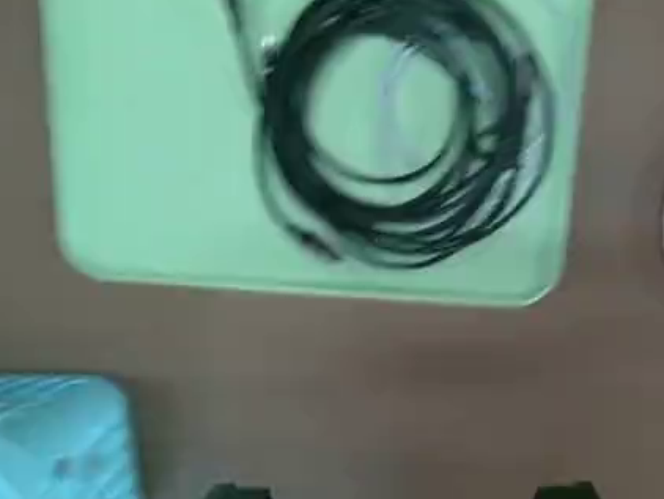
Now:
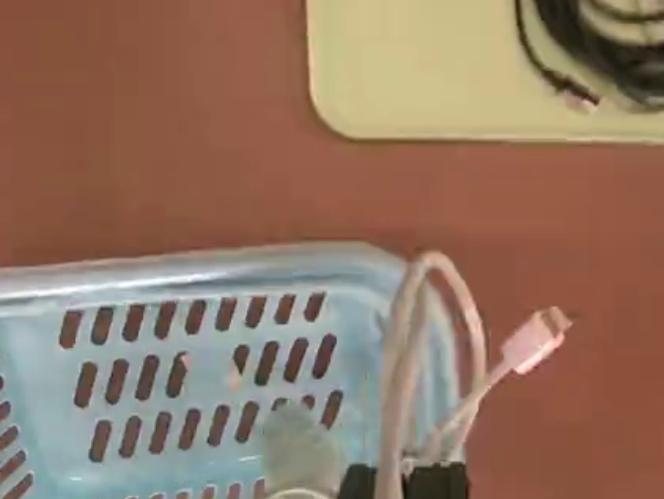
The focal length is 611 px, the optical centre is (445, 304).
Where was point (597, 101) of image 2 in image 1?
[339, 258]
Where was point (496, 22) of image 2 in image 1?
[238, 181]
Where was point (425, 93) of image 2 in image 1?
[173, 242]
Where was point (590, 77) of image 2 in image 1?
[334, 235]
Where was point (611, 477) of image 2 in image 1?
out of view
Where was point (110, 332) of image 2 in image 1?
out of view
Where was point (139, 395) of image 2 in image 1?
out of view
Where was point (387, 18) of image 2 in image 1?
[136, 175]
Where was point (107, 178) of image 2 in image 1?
out of view
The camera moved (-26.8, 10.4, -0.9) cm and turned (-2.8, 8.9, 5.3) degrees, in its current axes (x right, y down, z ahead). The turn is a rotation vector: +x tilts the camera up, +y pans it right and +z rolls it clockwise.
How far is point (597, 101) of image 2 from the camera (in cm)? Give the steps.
Match in image 1: (339, 258)
Lens distortion: small
Without the rotation = (339, 258) rotated by (2.8, -8.9, -5.3) degrees = (232, 240)
Disparity in x = 232 − 597 = -365 px
Pixels from centre = 232 − 445 = -213 px
Depth = (focal length × move right − pixels from centre × move ahead) ÷ disparity = (611 × (-26.8) − (-213) × (-0.9)) ÷ (-365) = (-16374.8 − 191.7) ÷ (-365) = -16566.5 ÷ (-365) = 45.4 cm
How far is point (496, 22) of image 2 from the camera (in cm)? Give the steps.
Match in image 1: (238, 181)
Lens distortion: small
Without the rotation = (238, 181) rotated by (2.8, -8.9, -5.3) degrees = (109, 166)
Disparity in x = 109 − 496 = -387 px
Pixels from centre = 109 − 445 = -336 px
Depth = (focal length × move right − pixels from centre × move ahead) ÷ disparity = (611 × (-26.8) − (-336) × (-0.9)) ÷ (-387) = (-16374.8 − 302.4) ÷ (-387) = -16677.2 ÷ (-387) = 43.1 cm
